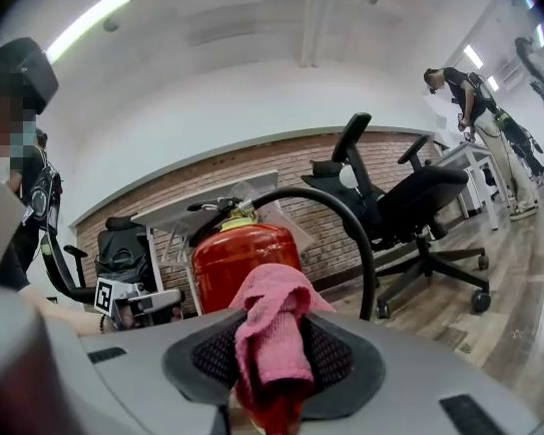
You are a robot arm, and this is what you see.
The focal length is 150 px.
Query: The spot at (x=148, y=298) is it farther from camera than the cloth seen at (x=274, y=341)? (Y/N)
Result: Y.
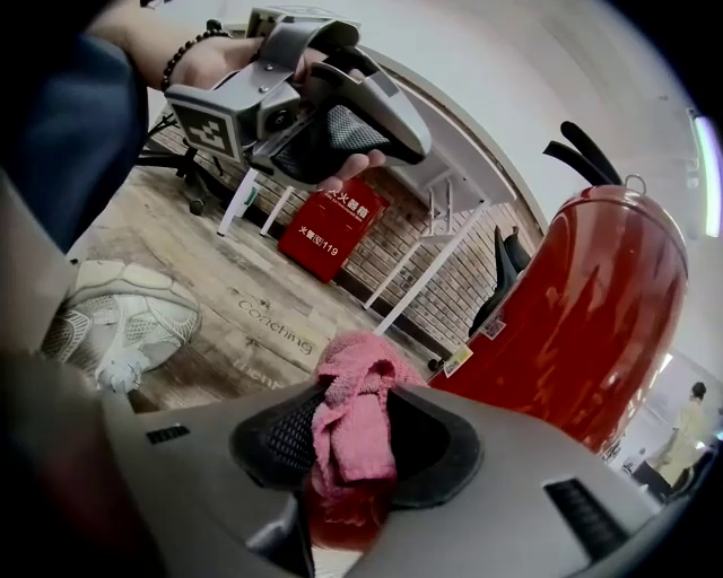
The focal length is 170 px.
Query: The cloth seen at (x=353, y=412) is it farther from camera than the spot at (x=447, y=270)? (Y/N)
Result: N.
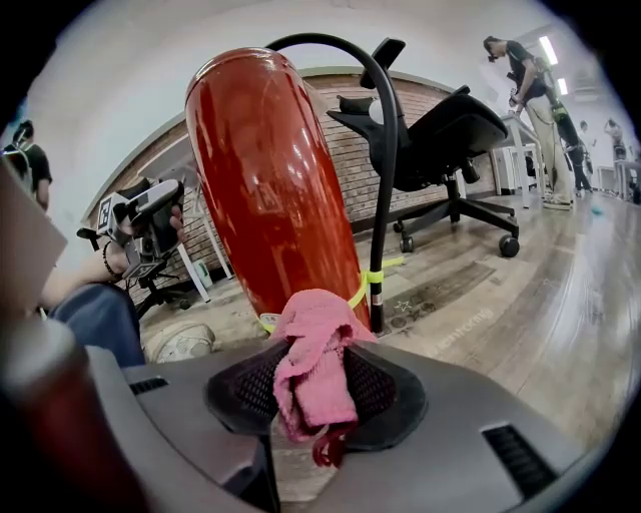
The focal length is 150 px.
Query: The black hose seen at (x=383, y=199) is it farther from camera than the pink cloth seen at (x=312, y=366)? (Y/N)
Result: Y.
